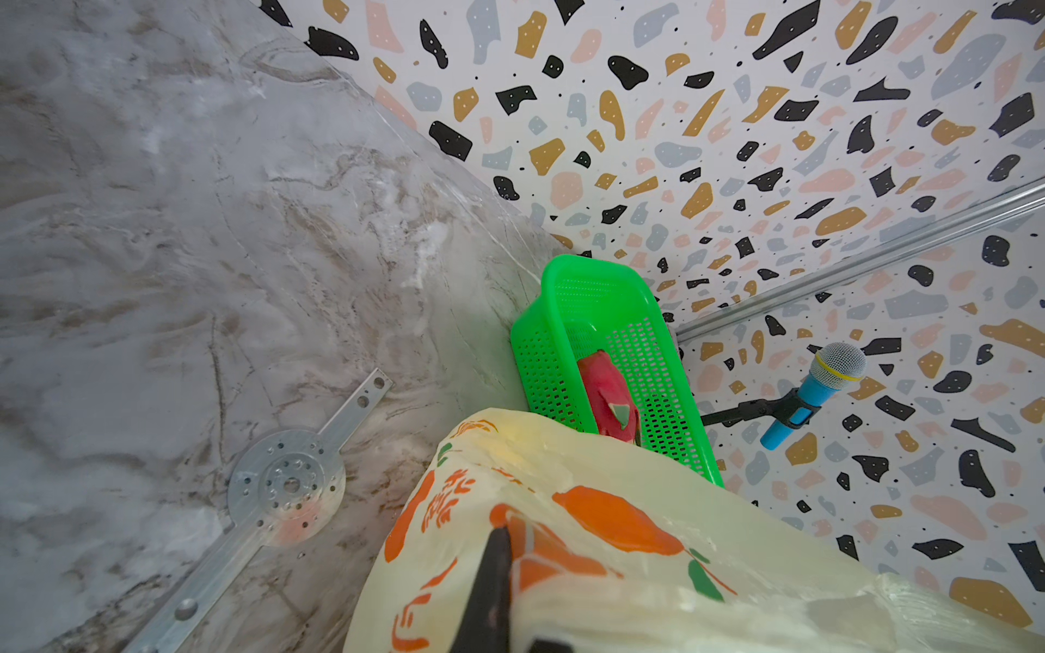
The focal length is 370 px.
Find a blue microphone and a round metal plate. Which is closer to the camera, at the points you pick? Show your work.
Blue microphone: at (840, 363), depth ≈ 45.4 cm
Round metal plate: at (288, 477), depth ≈ 24.0 cm
Comparison: 24.0 < 45.4
Closer to the camera: round metal plate
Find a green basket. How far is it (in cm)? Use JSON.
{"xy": [593, 311], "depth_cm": 55.0}
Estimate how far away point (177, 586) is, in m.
0.194
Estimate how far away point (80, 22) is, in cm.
24.2
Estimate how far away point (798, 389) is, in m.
0.509
